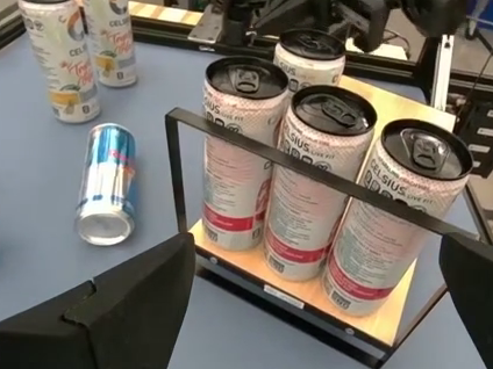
Measuring distance in pixels from the image's bottom edge, which of the blue can located at <106, 210> or the newest can located at <51, 14> is farther?
=> the newest can
Which border of the frame, right or left, lies furthest from the newest can located at <51, 14>?
=> right
Scanning this photo from bottom to top, which do you reach first, the blue can located at <106, 210> or the newest can located at <51, 14>?
=> the blue can
